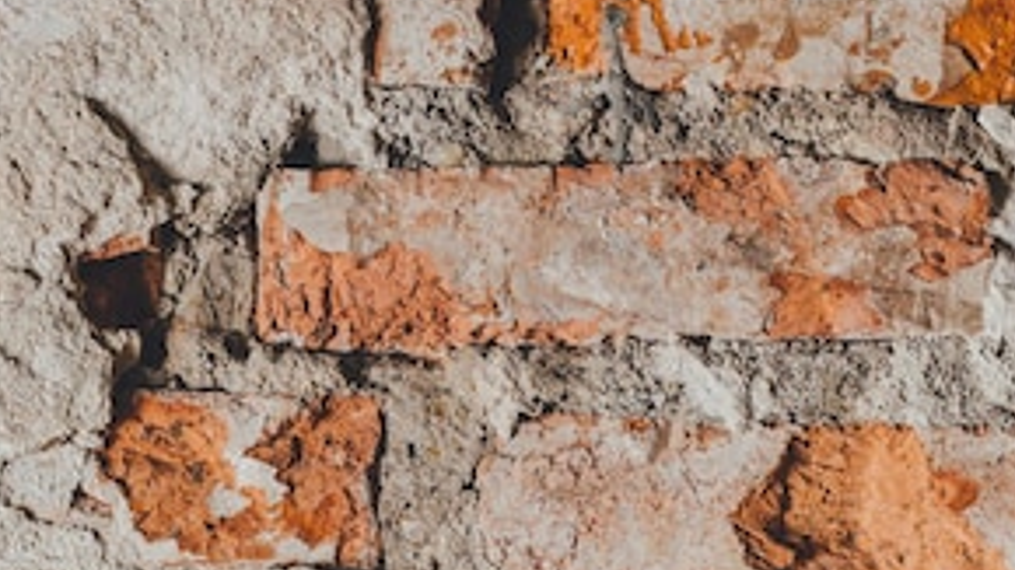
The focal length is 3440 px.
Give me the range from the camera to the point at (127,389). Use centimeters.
119.2 cm
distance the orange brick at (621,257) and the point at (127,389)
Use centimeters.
17.7 cm
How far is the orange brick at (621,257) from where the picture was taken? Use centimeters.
119.3 cm
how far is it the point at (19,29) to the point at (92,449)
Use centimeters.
14.7 cm
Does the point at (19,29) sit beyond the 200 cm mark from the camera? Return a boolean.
False
